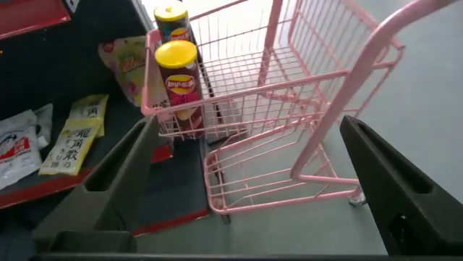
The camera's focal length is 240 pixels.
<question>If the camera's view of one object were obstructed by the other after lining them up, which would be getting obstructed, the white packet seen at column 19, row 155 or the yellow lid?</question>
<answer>the white packet</answer>
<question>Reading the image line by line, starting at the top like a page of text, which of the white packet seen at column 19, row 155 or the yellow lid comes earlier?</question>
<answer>the yellow lid</answer>
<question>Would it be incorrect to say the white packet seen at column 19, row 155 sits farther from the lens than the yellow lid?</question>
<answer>no</answer>
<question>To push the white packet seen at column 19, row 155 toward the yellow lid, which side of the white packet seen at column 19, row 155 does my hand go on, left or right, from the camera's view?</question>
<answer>left</answer>
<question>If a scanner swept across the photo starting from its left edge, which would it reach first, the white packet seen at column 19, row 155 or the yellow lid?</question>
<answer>the white packet</answer>
